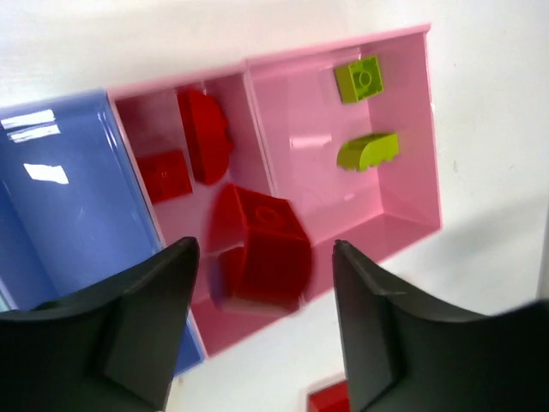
distance from camera to the narrow pink bin @ <290, 122>, in cm? Use a full sentence. -> The depth at the narrow pink bin @ <290, 122> is 28.2 centimetres.
How far left or right should I steer the arm to line up with the narrow pink bin @ <290, 122>, in cm? Use a full sentence. -> The sideways correction needed to align the end effector with the narrow pink bin @ <290, 122> is 1.8 centimetres to the right.
